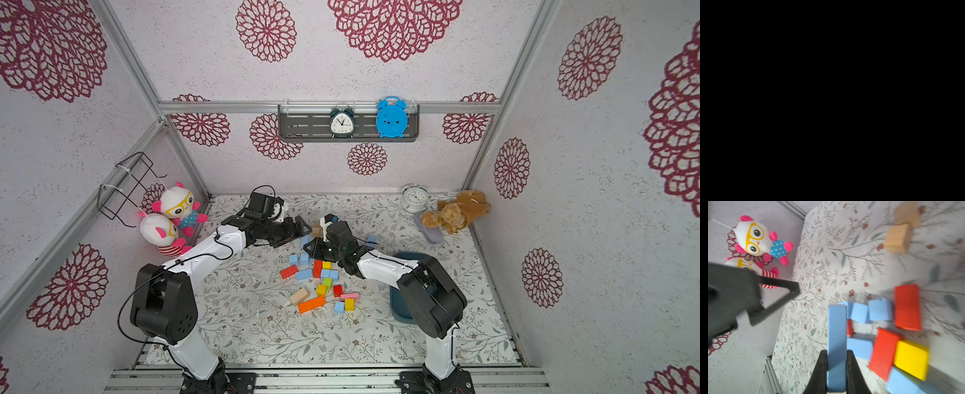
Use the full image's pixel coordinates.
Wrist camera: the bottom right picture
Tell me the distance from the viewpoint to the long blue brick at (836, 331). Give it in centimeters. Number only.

8.4

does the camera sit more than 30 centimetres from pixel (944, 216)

nope

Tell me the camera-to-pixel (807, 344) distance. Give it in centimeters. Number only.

33.7

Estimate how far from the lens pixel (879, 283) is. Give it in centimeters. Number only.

20.3

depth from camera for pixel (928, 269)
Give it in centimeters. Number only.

15.3

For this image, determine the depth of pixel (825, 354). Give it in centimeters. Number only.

8.7

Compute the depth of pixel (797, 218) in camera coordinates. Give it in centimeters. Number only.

56.5

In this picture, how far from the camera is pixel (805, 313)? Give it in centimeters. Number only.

37.5

